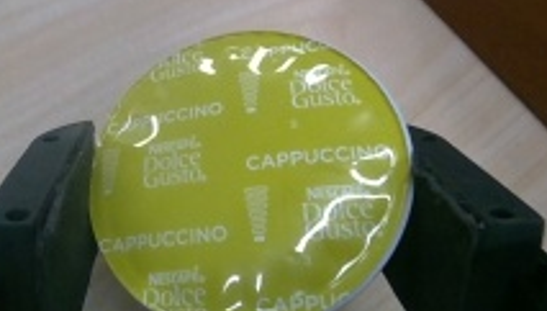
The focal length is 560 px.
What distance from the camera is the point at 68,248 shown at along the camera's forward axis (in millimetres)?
75

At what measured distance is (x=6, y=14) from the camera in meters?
0.138

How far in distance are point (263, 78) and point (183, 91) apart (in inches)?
0.52

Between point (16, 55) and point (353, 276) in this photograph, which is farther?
point (16, 55)

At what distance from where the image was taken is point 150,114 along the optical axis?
9.0 centimetres

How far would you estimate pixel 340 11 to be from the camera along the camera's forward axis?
0.165m

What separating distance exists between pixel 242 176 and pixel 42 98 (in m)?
0.076

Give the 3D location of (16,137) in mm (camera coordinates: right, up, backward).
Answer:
(-62, 4, -127)

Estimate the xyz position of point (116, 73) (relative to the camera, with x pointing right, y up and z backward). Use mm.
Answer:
(-41, 21, -140)

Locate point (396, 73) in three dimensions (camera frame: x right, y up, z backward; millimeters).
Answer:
(33, 23, -162)

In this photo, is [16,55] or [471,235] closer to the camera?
[471,235]

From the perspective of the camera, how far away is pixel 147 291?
7.8cm

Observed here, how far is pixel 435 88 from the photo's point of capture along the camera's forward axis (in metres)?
0.163

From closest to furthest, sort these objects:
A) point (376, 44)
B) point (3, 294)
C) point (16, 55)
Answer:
point (3, 294) → point (16, 55) → point (376, 44)

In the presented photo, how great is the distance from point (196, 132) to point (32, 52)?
0.076m

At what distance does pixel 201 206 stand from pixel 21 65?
0.271 feet

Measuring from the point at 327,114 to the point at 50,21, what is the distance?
0.093 metres

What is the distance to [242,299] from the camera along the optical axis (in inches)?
2.97

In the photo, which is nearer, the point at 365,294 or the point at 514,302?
the point at 514,302

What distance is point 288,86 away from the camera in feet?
0.287

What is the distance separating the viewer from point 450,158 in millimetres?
86

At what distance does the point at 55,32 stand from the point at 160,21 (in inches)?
1.13

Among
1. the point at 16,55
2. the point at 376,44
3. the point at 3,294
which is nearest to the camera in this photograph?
the point at 3,294
